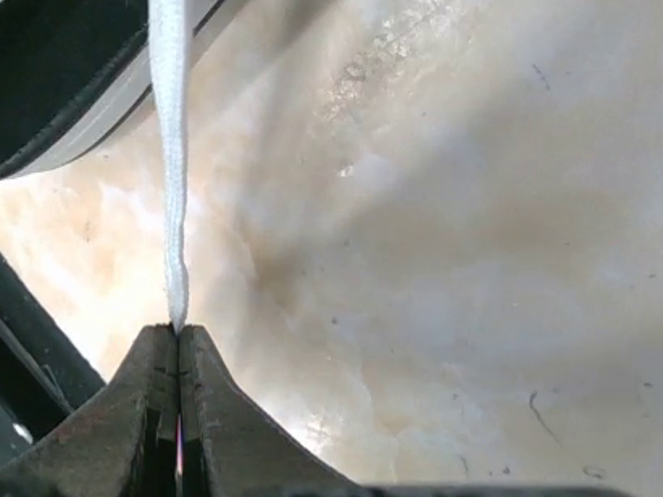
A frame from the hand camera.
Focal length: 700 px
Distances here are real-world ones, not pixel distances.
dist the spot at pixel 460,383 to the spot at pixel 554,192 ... 44 mm
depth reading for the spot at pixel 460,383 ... 150 mm
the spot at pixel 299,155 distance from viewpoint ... 143 mm
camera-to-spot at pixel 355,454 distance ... 166 mm
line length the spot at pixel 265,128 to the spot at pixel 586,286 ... 67 mm
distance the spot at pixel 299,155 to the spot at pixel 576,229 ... 52 mm
